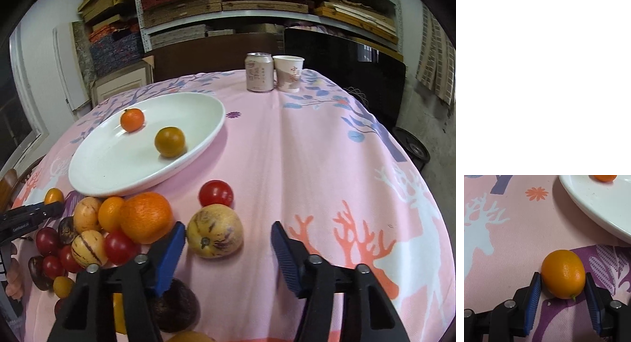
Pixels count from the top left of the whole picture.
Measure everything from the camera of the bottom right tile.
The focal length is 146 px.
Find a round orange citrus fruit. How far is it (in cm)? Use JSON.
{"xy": [562, 273], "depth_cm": 10.2}
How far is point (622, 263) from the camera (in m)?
0.147
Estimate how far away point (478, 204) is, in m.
0.176
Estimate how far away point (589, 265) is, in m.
0.143
